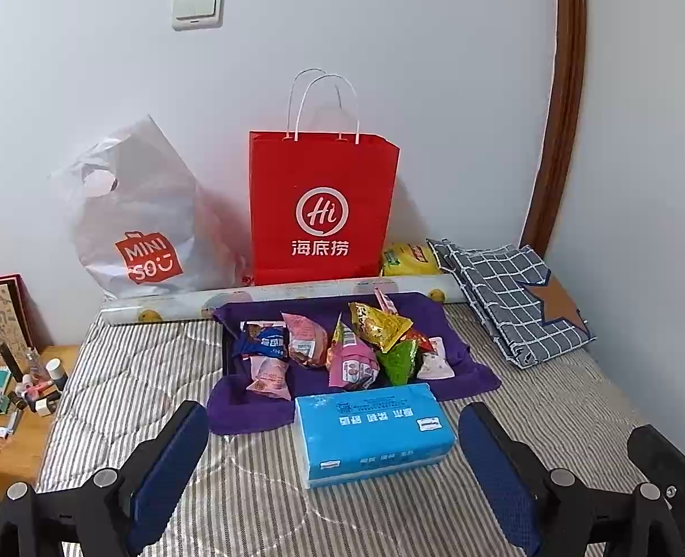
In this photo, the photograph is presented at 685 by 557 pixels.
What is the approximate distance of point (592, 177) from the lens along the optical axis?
62.5 centimetres

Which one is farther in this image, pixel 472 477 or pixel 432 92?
pixel 432 92

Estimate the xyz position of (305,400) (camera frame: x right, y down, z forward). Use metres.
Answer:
(-0.038, 0.125, 0.342)

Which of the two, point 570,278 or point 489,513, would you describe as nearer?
point 489,513

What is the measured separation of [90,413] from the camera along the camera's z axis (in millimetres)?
334

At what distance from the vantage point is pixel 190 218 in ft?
1.536

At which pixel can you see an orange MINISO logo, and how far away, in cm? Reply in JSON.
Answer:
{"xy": [149, 258], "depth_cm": 47.9}

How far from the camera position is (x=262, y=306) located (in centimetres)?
52.1

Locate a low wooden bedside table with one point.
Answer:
[8,447]

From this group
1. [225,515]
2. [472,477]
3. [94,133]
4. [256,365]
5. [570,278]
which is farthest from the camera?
[570,278]

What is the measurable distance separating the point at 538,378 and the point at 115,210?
0.681 meters

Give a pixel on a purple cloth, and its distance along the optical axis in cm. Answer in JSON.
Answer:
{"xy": [459, 364], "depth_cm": 46.0}

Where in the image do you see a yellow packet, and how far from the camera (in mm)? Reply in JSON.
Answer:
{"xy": [379, 323], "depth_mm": 468}

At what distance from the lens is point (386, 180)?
21.28 inches

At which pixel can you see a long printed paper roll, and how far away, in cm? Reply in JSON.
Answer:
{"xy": [282, 296], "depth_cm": 53.8}

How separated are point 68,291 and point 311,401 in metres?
0.644

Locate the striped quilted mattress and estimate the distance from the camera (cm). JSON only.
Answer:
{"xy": [339, 540], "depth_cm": 25.8}

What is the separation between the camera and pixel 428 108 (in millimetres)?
625

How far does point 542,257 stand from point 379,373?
0.626m

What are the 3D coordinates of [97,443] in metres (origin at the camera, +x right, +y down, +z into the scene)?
(-0.290, 0.187, 0.302)

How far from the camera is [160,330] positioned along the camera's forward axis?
0.491 meters

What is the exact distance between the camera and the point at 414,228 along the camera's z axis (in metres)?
0.756

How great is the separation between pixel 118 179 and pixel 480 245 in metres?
0.774
